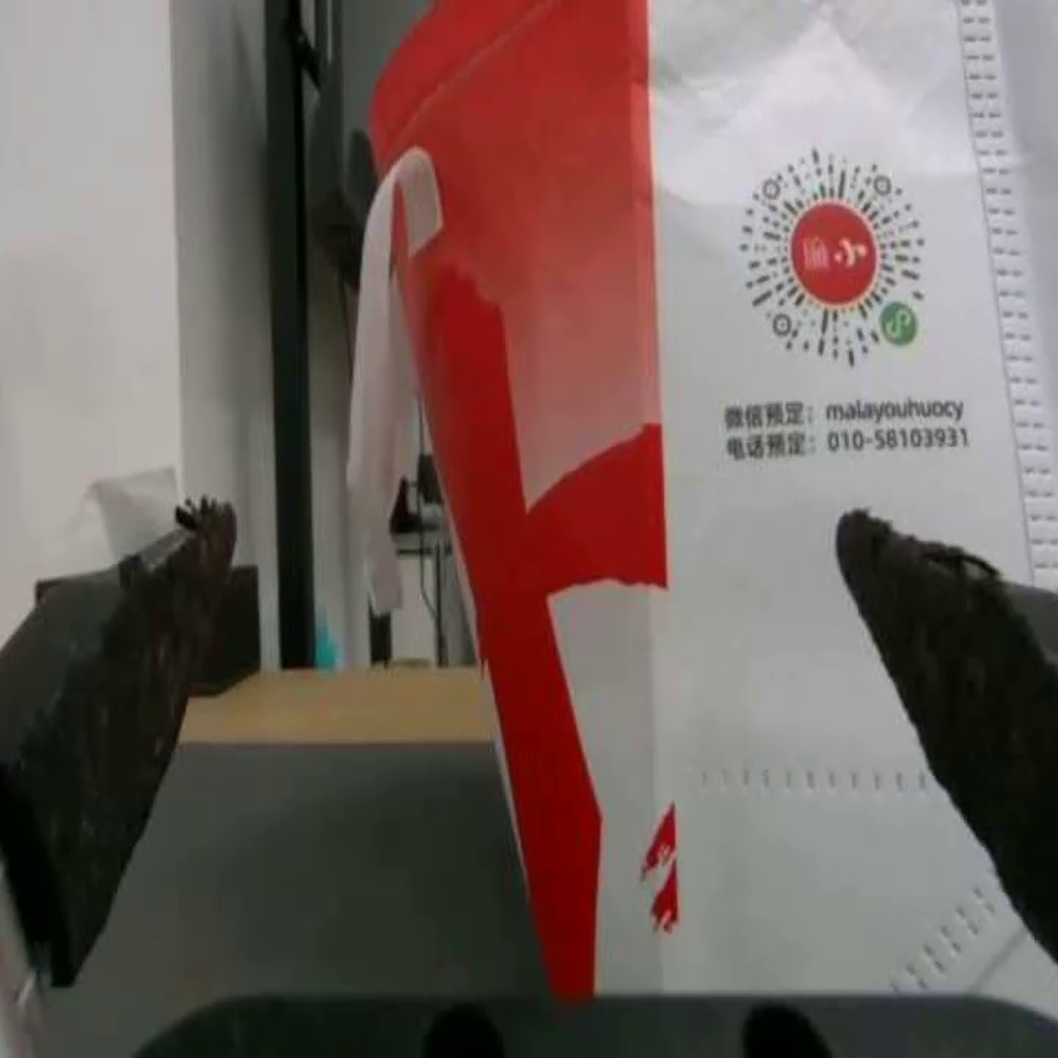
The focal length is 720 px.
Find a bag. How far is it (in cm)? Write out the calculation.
Position in the image: (703, 303)
Opposite edges: (456, 539), (1055, 494)
Apparent size = √((1055 - 456)² + (539 - 494)²) = 601 px
Actual size ≈ 16.9 cm
Depth = focal length · actual size / apparent size = 720 · 16.9 / 601 = 20.2 cm
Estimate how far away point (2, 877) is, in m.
0.069
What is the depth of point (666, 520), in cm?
18.7
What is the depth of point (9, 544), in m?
0.897
